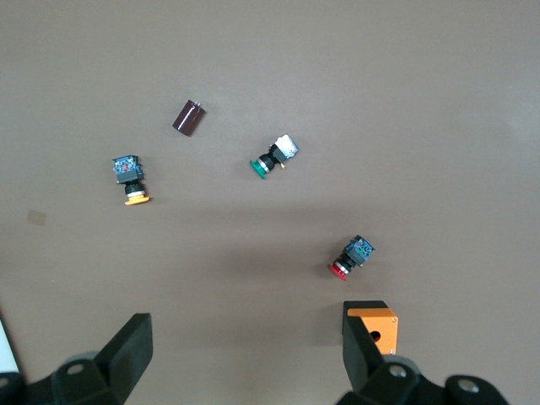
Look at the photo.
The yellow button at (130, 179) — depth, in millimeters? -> 525
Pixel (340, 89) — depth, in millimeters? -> 541
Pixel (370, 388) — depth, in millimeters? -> 98
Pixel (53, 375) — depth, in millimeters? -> 104
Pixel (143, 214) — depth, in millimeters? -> 565
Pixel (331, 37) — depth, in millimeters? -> 528
